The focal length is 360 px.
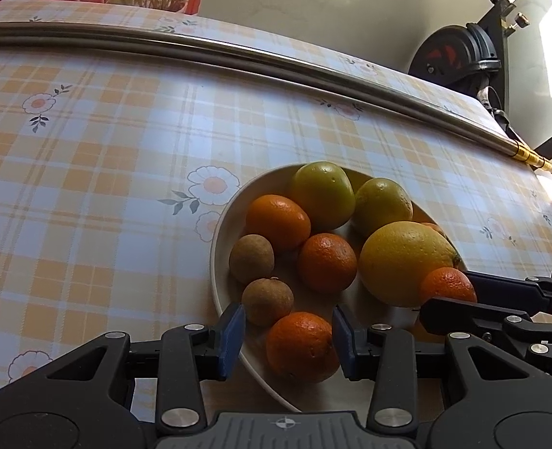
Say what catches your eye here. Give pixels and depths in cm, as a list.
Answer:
- exercise bike (477,54): 104.7 cm
- long metal pole (245,54): 35.6 cm
- desk (52,199): 20.5 cm

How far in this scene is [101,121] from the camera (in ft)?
0.857

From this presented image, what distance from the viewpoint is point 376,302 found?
0.233 meters

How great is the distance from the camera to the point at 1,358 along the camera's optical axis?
0.452 feet

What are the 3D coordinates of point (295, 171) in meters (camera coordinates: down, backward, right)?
(-0.038, -0.256, 0.014)

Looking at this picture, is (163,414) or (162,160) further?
(162,160)

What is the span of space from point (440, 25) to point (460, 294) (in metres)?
1.683

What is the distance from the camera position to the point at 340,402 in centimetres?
17.4

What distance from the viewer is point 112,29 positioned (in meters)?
0.310

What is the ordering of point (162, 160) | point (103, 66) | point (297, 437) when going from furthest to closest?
1. point (103, 66)
2. point (162, 160)
3. point (297, 437)

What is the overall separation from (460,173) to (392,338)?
14.74 inches

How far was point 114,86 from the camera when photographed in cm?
29.3

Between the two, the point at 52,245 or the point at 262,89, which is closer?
the point at 52,245

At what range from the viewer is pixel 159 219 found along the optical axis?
0.225 meters

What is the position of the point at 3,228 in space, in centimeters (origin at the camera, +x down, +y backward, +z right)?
(0.2, -17.9, -17.2)

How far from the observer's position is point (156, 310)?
0.189 meters

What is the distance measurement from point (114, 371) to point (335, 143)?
31.0 cm

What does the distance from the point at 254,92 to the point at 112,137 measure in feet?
0.524
